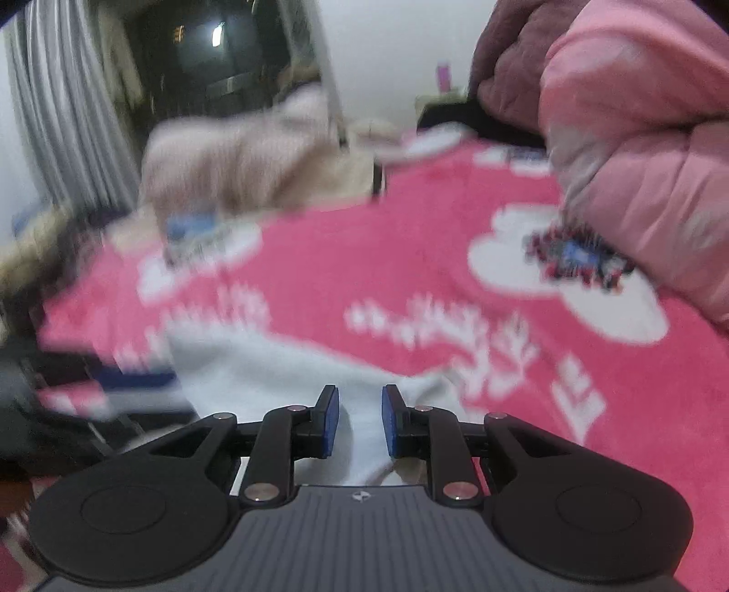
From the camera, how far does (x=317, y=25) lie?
4.368 ft

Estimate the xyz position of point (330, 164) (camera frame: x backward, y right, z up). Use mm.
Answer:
(-481, -49, 226)

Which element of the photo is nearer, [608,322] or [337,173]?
[608,322]

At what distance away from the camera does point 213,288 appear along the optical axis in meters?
0.336

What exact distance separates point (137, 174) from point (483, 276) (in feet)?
5.807

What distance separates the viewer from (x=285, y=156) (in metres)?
0.442

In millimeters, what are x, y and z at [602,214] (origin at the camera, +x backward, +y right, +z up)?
(-233, 208, 86)

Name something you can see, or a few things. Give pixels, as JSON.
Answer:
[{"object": "white garment", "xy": [365, 446]}]

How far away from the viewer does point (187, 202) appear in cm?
49.2

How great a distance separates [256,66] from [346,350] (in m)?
3.432

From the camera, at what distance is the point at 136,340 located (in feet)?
0.946

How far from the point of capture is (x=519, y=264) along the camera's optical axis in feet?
0.890

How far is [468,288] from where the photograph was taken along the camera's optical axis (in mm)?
249

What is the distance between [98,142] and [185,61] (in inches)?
75.15

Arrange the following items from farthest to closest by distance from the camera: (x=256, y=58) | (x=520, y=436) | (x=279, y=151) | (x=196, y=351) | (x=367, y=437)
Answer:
(x=256, y=58)
(x=279, y=151)
(x=196, y=351)
(x=367, y=437)
(x=520, y=436)

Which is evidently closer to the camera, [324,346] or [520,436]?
[520,436]

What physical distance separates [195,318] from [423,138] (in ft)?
2.065

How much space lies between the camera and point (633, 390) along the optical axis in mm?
148
